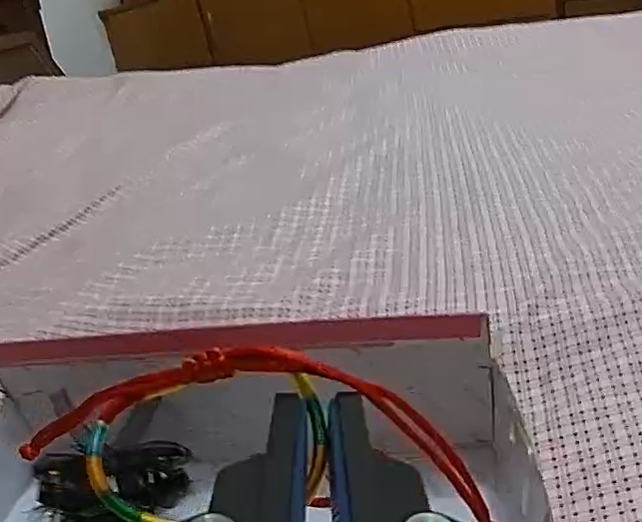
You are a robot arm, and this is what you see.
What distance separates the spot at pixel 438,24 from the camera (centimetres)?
197.3 cm
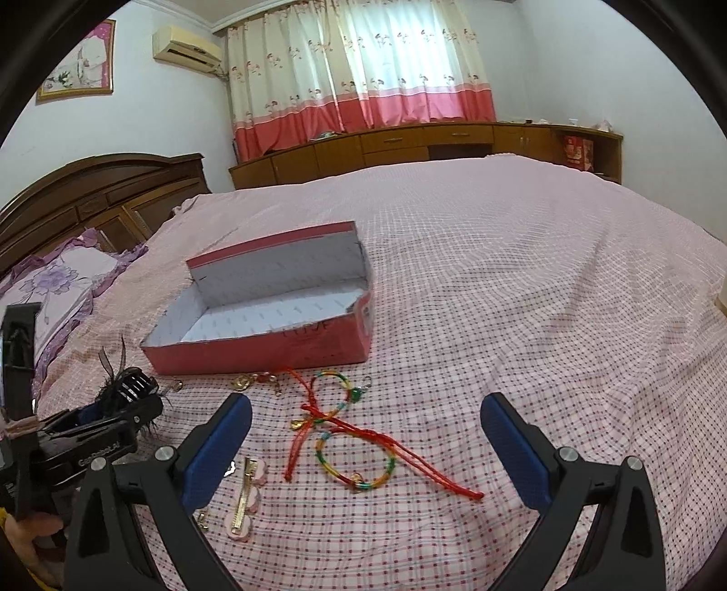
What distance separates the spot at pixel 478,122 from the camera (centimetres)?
168.8 cm
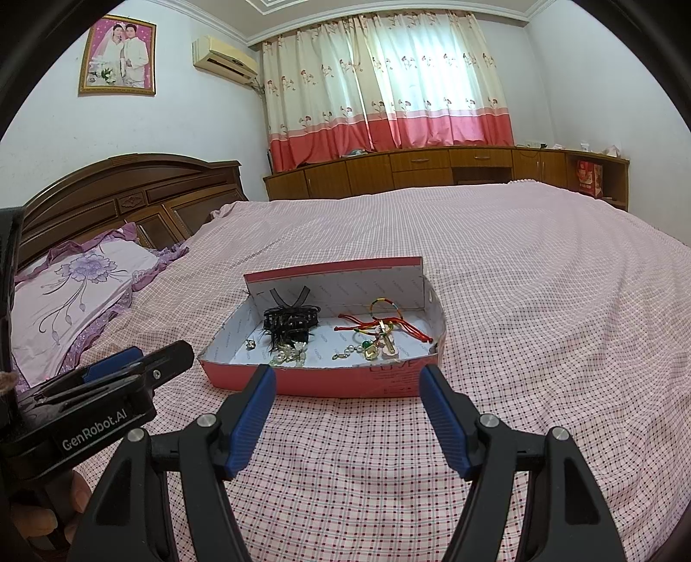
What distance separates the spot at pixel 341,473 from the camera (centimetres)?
17.2 cm
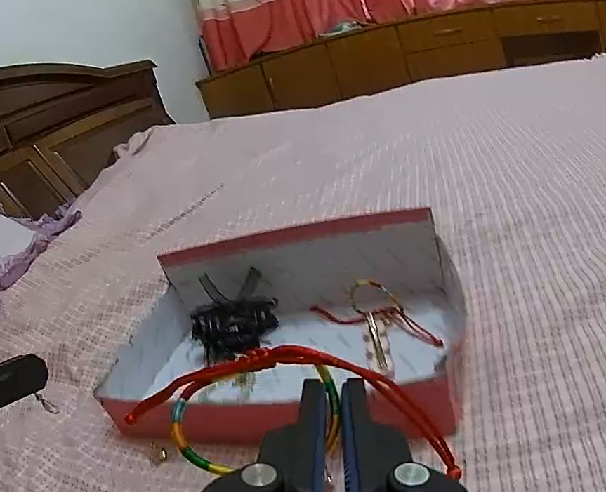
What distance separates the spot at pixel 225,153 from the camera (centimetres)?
108.7 cm
